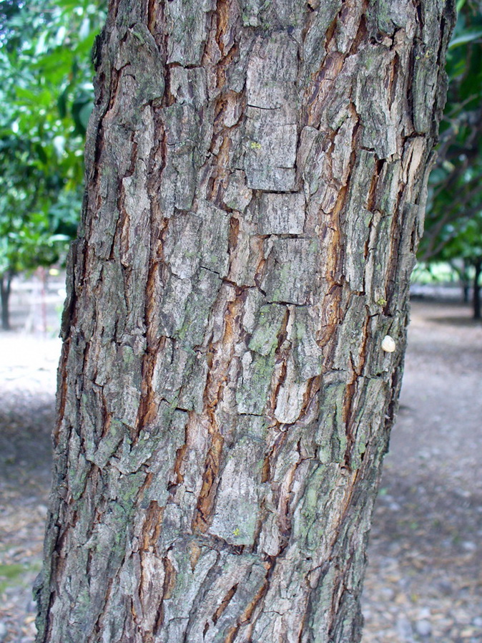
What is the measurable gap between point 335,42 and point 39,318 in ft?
36.8

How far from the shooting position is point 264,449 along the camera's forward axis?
0.93m

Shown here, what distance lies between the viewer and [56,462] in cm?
106

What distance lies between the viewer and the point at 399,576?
2.69 m

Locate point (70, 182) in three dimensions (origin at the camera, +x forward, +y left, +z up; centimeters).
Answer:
(347, 104, 84)

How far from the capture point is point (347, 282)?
3.00ft

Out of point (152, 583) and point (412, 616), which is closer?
point (152, 583)

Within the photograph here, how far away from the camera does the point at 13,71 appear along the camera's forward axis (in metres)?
3.71

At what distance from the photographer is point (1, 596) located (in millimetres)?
2283

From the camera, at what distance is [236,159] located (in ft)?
2.84

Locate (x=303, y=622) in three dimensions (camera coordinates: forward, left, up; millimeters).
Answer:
(1009, -111, -533)

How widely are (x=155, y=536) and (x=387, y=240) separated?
2.07 ft

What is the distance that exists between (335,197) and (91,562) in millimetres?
763

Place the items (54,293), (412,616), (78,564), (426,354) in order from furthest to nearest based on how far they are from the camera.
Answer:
(54,293), (426,354), (412,616), (78,564)

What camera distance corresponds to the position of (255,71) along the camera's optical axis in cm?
85

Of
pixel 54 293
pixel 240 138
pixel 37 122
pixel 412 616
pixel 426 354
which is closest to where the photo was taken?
pixel 240 138

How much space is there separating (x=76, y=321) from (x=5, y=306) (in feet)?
33.8

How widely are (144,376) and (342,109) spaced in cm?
52

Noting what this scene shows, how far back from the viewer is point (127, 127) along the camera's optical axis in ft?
2.98

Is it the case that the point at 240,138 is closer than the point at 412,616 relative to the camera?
Yes

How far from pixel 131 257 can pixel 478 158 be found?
3285 millimetres

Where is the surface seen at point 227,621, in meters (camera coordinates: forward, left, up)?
(0.97, 0.02, -0.51)

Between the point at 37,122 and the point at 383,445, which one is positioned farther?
the point at 37,122
